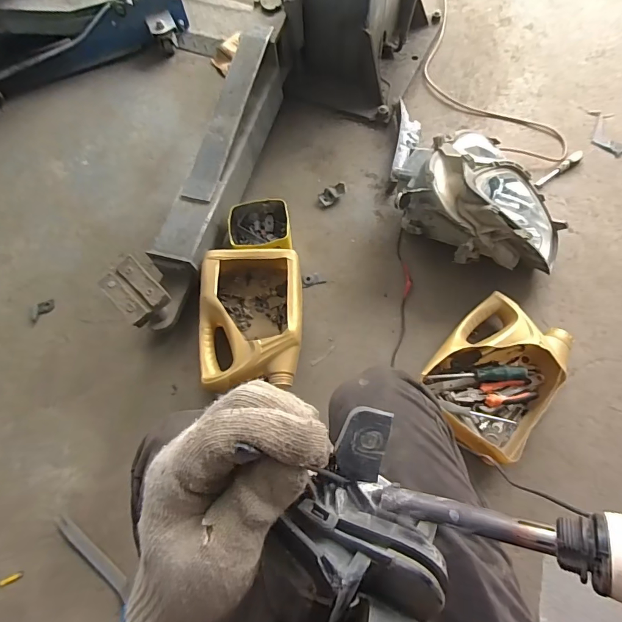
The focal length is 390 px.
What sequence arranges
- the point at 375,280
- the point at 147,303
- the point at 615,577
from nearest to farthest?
the point at 615,577, the point at 147,303, the point at 375,280

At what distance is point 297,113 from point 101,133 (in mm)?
573

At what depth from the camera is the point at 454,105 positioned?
111.0 centimetres

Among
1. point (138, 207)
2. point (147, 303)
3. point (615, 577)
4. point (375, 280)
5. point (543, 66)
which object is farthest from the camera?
point (543, 66)

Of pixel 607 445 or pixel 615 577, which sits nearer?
pixel 615 577

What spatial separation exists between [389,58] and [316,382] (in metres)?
0.985

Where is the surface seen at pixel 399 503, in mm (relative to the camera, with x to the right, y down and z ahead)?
(44, 95, 195)

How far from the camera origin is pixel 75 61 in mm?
1223

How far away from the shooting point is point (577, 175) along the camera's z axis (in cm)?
100.2

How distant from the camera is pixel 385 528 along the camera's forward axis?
0.180 metres

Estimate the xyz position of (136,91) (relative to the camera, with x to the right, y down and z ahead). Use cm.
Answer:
(-52.7, -66.4, 119.6)

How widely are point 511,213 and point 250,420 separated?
0.881 metres

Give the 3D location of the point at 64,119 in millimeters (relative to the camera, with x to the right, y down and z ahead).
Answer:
(-735, -570, 1178)

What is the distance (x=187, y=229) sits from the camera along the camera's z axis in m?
0.847

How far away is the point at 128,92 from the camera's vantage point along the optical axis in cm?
119.4

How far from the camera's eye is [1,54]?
123.9cm

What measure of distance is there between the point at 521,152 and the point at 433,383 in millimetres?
674

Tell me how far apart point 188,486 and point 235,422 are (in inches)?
1.43

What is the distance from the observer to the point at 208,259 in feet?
2.757

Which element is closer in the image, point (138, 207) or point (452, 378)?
point (452, 378)

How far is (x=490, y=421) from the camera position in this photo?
0.766 meters

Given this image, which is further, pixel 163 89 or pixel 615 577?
pixel 163 89

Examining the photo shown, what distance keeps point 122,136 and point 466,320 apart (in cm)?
105.2
